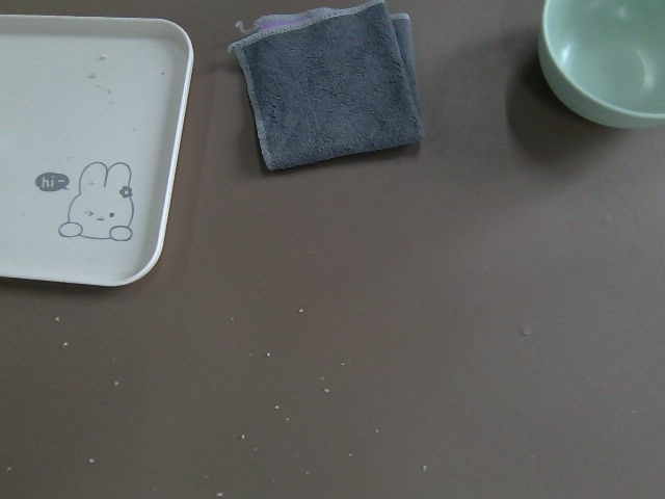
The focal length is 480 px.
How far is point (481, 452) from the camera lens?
32.3 cm

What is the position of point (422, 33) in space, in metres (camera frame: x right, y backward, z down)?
(0.072, -0.388, -0.173)

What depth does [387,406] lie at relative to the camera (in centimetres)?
33.3

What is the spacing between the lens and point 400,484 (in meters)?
0.323

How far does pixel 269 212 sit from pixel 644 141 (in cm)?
28.5

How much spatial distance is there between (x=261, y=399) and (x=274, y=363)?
27mm

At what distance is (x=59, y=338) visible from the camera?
36.2cm

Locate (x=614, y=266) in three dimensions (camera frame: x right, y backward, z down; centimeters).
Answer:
(19.9, -34.0, 1.3)

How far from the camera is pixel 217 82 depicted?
39.3 cm

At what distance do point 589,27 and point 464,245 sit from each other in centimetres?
19.1

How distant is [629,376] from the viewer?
325 mm

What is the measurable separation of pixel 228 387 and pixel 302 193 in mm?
153

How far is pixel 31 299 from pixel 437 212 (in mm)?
318

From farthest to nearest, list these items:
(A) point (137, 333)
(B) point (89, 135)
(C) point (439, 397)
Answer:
(B) point (89, 135)
(A) point (137, 333)
(C) point (439, 397)

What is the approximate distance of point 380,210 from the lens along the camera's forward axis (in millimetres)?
362

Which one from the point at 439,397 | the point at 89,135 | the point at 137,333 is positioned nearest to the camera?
the point at 439,397

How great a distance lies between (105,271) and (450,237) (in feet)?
0.857

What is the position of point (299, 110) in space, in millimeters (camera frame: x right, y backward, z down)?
(-26, -372, -106)

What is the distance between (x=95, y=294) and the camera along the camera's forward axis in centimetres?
36.6

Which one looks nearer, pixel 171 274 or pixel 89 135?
pixel 171 274

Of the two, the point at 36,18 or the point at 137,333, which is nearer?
the point at 137,333

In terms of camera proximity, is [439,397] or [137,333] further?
[137,333]

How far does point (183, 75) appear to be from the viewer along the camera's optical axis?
39.5 centimetres
